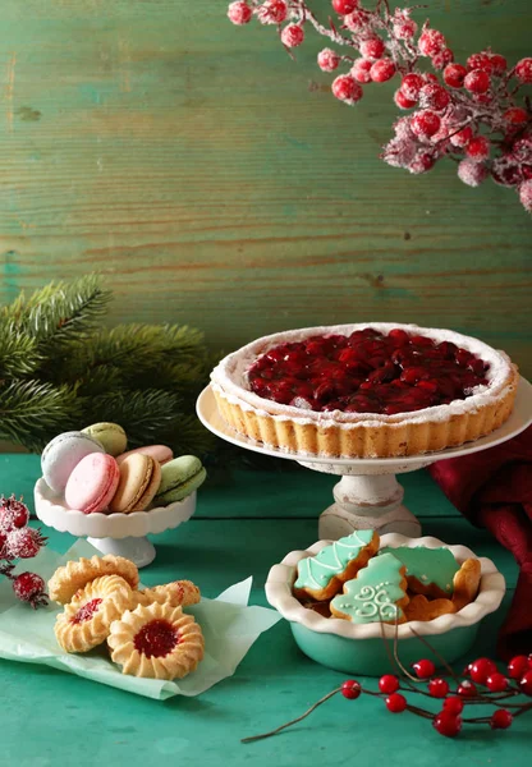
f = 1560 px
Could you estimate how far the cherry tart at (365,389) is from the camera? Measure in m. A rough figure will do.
1.2 m
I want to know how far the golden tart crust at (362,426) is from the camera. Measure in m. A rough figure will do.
1.2 m
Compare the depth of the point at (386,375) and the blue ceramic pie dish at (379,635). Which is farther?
The point at (386,375)
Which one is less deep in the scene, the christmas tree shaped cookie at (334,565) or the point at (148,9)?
The christmas tree shaped cookie at (334,565)
